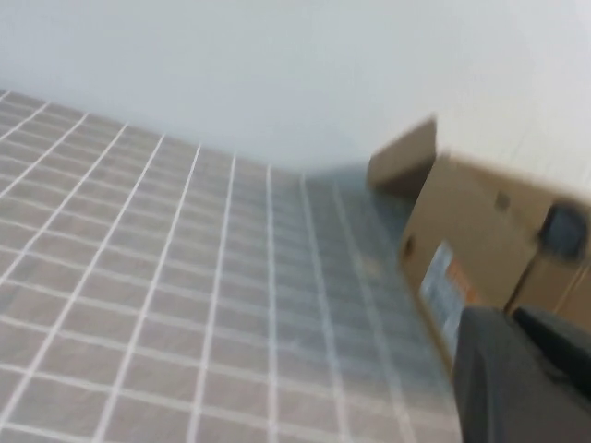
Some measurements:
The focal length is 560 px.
<question>How big is the depth gap between the printed label at 444,288 and point 119,289 in metres?</question>
<answer>approx. 0.090 meters</answer>
<question>Looking at this photo, what's the depth of point 166,31 in metres?</question>
<answer>approx. 0.689 meters</answer>
<question>What is the distance between the camera and point 32,373 in metres?</question>
<answer>approx. 0.322 meters</answer>
<question>Am I right that point 279,285 is closer to the camera than point 358,264, or not? True or false?</question>
<answer>true</answer>
<question>Does point 528,36 fall at a range of less than 0.4 meters from the camera? True or false?</question>
<answer>false</answer>
<question>Estimate how far from the lens point 16,135 is. Report lengths in metres.</question>
<answer>approx. 0.601 meters</answer>
<question>dist point 279,285 to the printed label at 444,288 in metres?</question>
<answer>approx. 0.149 meters</answer>
